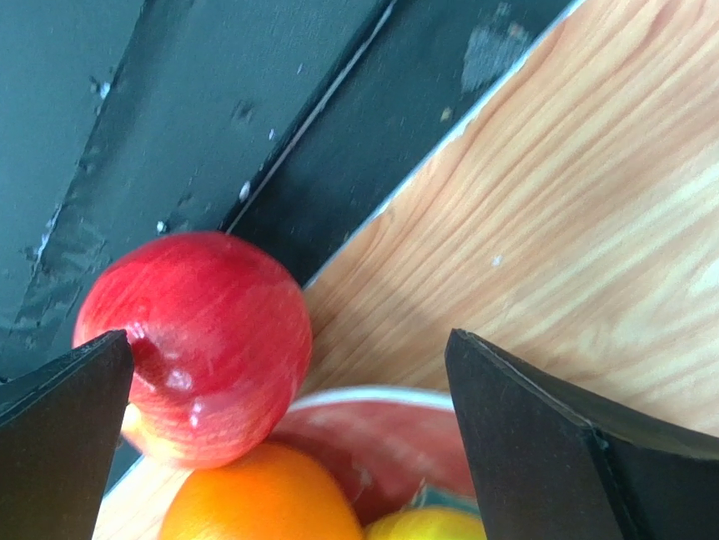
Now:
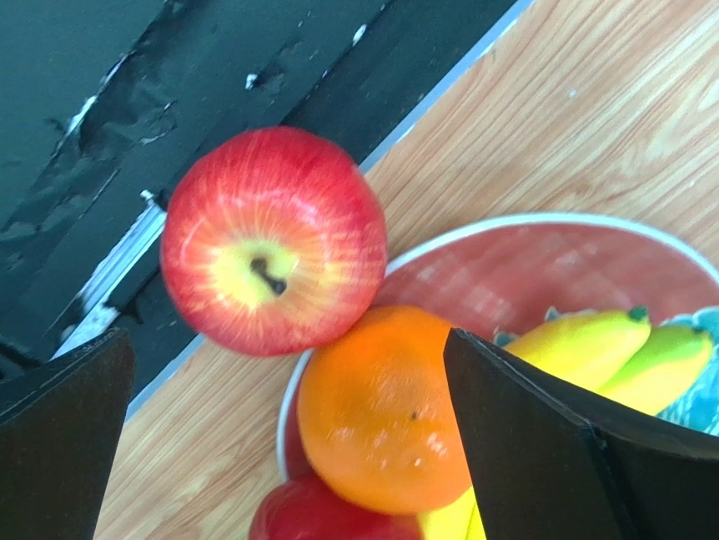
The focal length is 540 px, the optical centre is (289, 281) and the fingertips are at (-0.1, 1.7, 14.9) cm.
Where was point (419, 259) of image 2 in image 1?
[308, 407]
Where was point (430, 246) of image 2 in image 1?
[319, 398]
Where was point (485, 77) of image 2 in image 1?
[385, 235]
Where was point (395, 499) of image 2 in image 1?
out of view
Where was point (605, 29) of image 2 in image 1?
[531, 192]
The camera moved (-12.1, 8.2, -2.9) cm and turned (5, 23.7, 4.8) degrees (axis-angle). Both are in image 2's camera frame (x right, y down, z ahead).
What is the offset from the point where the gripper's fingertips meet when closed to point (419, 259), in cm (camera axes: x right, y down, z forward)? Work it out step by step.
In image 1: (308, 407)
Lens distortion: small
Without the rotation = (308, 407) rotated by (-5, -23.7, -4.8) degrees = (86, 477)
Shift in x = 86 - 419 = -333 px
Pixels from centre = 86 - 289 = -203 px
Depth = (focal length * move right - pixels from centre * move ahead) / shift = (540 * (-12.1) - (-203) * (-2.9)) / (-333) = (-6534 - 588.7) / (-333) = -7122.7 / (-333) = 21.4 cm
Right of the camera = (x - centre x) * depth / focal length = (419 - 289) * 21.4 / 540 = 5.2 cm
Down from the camera = (y - centre y) * depth / focal length = (259 - 281) * 21.4 / 540 = -0.9 cm
From the fingertips = (right, down, depth) - fingertips = (5.2, -0.9, 21.4) - (-0.1, 1.7, 14.9) = (5.3, -2.6, 6.5) cm
Would the fingertips close on that exact spot? no
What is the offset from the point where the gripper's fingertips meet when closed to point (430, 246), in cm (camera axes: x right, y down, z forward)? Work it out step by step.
In image 1: (319, 398)
Lens distortion: small
Without the rotation = (319, 398) rotated by (-5, -23.7, -4.8) degrees = (98, 465)
Shift in x = 98 - 430 = -332 px
Pixels from centre = 98 - 289 = -191 px
Depth = (focal length * move right - pixels from centre * move ahead) / shift = (540 * (-12.1) - (-191) * (-2.9)) / (-332) = (-6534 - 553.9) / (-332) = -7087.9 / (-332) = 21.3 cm
Right of the camera = (x - centre x) * depth / focal length = (430 - 289) * 21.3 / 540 = 5.6 cm
Down from the camera = (y - centre y) * depth / focal length = (246 - 281) * 21.3 / 540 = -1.4 cm
From the fingertips = (right, down, depth) - fingertips = (5.6, -1.4, 21.3) - (-0.1, 1.7, 14.9) = (5.7, -3.1, 6.4) cm
Would the fingertips close on that exact spot? no
